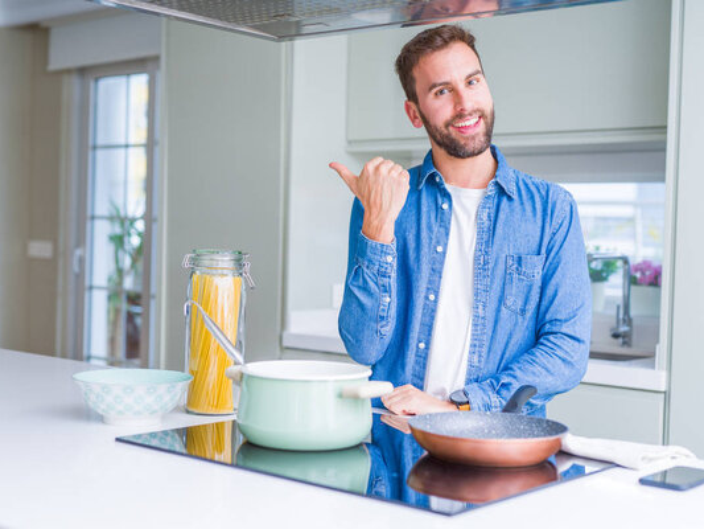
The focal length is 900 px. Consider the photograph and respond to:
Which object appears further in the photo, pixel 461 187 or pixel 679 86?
pixel 679 86

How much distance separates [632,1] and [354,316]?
1660mm

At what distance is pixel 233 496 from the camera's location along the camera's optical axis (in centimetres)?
97

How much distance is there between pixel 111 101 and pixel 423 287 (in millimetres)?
3710

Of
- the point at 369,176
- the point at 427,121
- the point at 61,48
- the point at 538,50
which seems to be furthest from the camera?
the point at 61,48

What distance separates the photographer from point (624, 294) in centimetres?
311

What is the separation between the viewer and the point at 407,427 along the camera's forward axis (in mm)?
1342

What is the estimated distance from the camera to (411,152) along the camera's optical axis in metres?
3.50

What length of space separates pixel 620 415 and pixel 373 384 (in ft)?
5.19

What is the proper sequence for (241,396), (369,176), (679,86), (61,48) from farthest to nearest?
1. (61,48)
2. (679,86)
3. (369,176)
4. (241,396)

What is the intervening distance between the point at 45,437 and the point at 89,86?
412cm

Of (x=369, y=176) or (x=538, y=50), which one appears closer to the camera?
(x=369, y=176)

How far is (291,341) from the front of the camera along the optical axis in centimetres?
320

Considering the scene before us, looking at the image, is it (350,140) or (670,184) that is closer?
(670,184)

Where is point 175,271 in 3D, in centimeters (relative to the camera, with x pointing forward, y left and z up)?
(355, 70, -3)

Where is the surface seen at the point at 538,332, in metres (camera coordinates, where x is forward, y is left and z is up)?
(1.68, -0.35, -0.13)

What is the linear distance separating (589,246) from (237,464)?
7.80 ft

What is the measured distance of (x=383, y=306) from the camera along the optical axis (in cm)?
164

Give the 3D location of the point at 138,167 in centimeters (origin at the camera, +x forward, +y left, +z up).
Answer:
(490, 117, 53)

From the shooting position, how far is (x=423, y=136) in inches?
126

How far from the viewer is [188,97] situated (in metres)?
3.55

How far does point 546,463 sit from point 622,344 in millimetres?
2087

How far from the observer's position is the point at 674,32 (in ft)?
8.20
